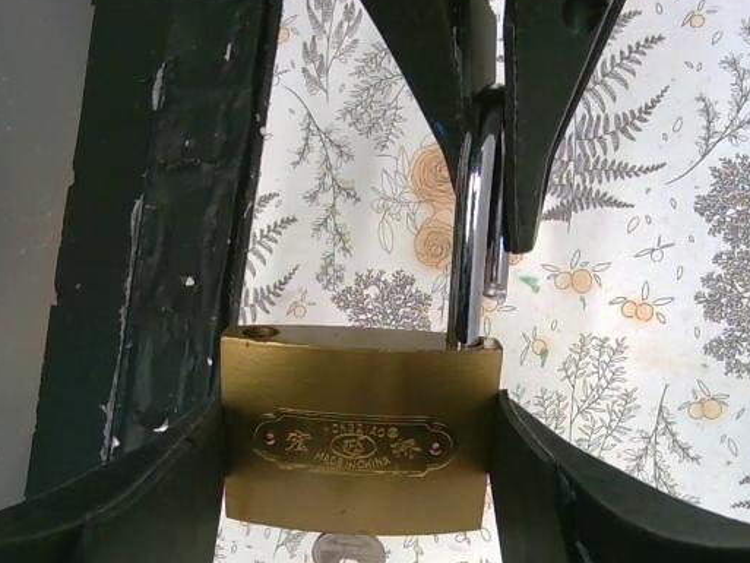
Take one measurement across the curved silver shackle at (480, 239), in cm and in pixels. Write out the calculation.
Physical size: about 6.0 cm
Edge pixels: (474, 343), (491, 88)
Apparent size = sqrt((491 - 474)^2 + (343 - 88)^2) = 256 px
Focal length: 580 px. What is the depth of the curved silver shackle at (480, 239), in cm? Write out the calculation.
Distance = focal length * physical size / apparent size = 580 * 6.0 / 256 = 13.6 cm
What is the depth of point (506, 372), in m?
0.321
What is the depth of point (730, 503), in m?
0.296
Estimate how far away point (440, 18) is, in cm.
11.5
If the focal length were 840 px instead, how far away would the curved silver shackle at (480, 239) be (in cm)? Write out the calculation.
Distance = focal length * physical size / apparent size = 840 * 6.0 / 256 = 19.7 cm
